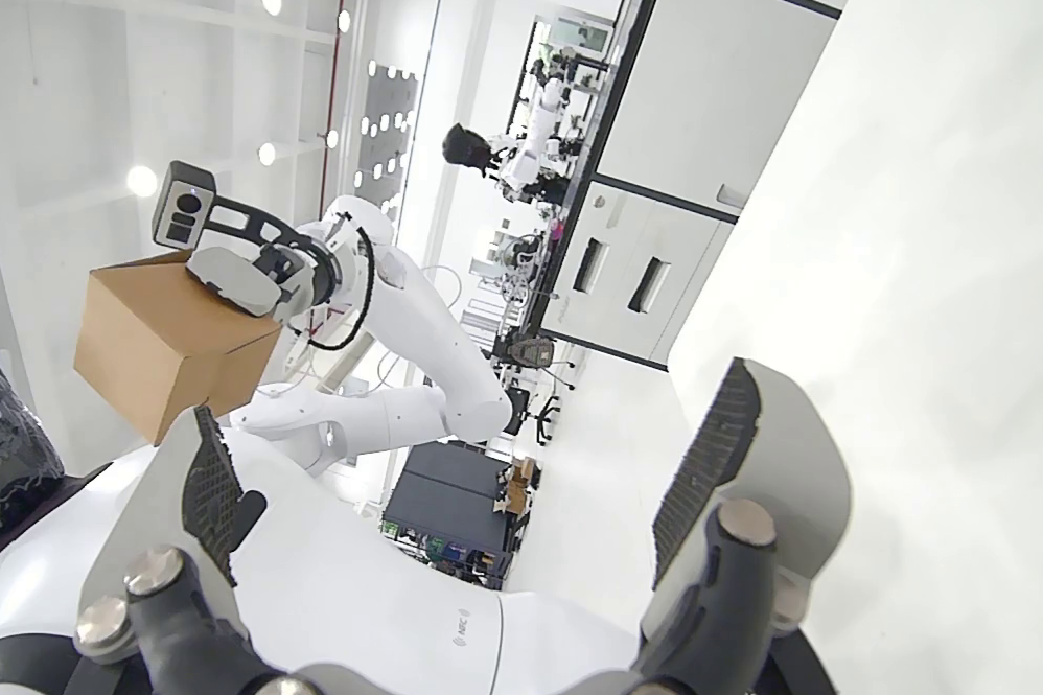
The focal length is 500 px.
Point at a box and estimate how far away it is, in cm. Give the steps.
Pixel: (161, 345)
Edges: (114, 408), (207, 289)
Span in pixels = sqrt((207 - 114)^2 + (408 - 289)^2) = 151 px
True span: about 9.0 cm
Depth = focal length * true span / span in pixels = 500 * 9.0 / 151 = 29.8 cm
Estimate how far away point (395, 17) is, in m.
6.184
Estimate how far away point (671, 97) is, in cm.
90.3
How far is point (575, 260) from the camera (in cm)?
115.1
